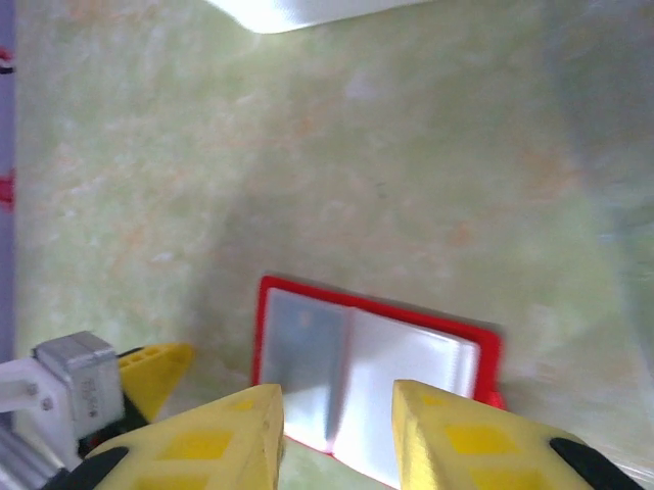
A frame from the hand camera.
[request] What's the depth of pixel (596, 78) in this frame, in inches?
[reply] That's 6.9 inches.
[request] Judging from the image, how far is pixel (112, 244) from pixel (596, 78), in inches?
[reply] roughly 15.5 inches
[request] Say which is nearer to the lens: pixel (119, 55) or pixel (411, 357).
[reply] The closer one is pixel (411, 357).
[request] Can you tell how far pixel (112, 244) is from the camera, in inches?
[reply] About 15.0 inches.
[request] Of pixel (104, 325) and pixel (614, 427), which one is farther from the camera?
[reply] Pixel (104, 325).
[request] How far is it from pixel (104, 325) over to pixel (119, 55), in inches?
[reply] ~10.2 inches
